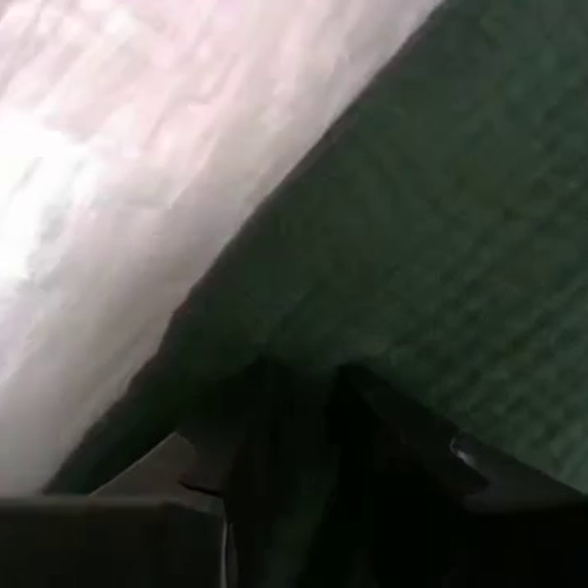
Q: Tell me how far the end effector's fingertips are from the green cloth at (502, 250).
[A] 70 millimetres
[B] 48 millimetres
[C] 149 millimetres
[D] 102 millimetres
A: B
